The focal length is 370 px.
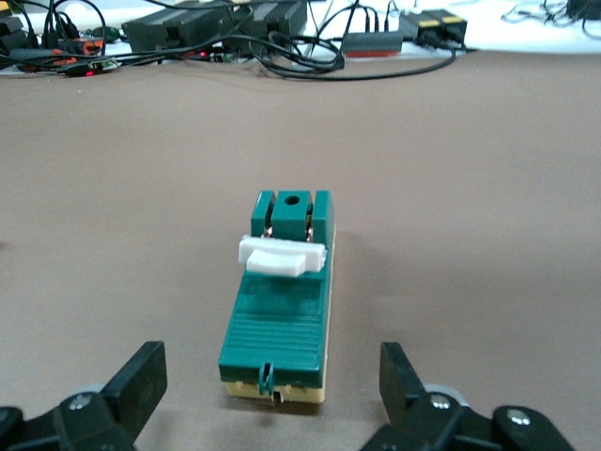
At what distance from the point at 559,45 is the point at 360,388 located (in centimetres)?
61.0

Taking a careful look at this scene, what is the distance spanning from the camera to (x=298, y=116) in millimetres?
404

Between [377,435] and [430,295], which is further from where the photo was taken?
[430,295]

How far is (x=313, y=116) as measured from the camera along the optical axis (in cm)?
40.3

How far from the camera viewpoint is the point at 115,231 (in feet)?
0.887

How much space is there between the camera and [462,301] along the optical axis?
19.9 centimetres

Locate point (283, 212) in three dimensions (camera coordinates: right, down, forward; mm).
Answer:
(-11, -9, 194)

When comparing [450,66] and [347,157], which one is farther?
[450,66]

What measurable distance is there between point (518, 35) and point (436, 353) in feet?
2.067

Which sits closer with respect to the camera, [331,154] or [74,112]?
[331,154]

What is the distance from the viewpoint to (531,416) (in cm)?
9.6

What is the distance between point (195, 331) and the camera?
197 millimetres

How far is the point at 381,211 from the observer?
264mm

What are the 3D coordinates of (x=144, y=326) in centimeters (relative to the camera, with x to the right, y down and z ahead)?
(-8.9, 5.4, 20.2)

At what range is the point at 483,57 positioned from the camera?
0.514m

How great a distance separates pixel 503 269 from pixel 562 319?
0.039 metres

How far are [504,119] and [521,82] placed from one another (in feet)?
0.385
